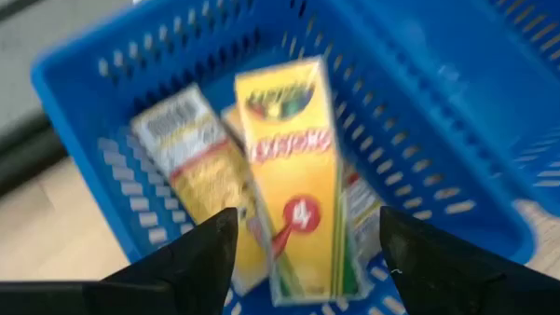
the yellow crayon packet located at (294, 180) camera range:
0.120 m
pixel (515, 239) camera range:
0.100 m
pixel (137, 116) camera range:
0.145 m
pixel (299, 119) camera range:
0.122 m
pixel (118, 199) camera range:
0.096 m
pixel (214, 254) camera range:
0.080 m
